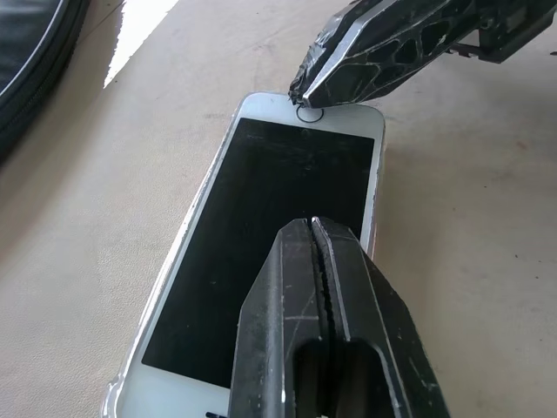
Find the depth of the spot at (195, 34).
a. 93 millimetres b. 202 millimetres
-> b. 202 millimetres
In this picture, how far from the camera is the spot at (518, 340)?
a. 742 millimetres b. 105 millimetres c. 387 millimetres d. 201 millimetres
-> b. 105 millimetres
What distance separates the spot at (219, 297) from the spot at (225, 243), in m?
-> 0.017 metres
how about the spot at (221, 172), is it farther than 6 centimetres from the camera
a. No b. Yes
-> b. Yes
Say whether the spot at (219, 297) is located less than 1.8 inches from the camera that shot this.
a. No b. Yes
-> a. No
